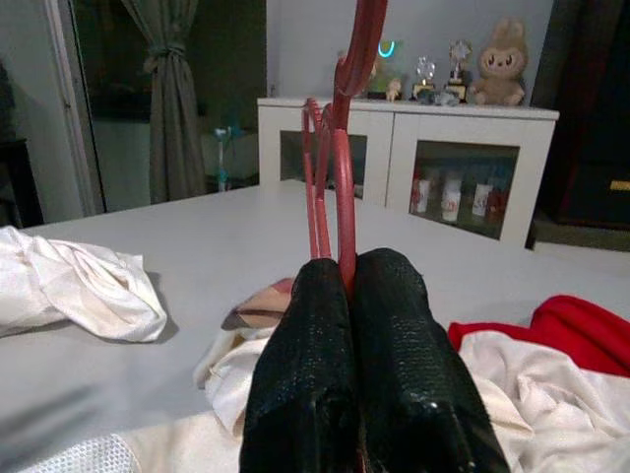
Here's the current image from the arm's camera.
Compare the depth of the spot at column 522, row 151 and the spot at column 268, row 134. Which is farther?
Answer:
the spot at column 268, row 134
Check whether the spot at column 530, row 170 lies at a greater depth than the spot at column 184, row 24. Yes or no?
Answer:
no
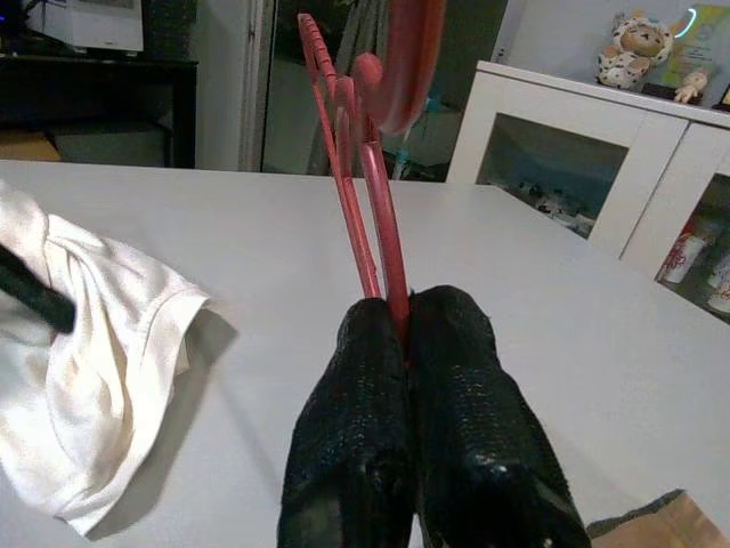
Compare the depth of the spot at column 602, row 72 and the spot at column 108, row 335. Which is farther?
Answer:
the spot at column 602, row 72
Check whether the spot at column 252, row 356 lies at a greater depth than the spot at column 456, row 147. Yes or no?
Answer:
no
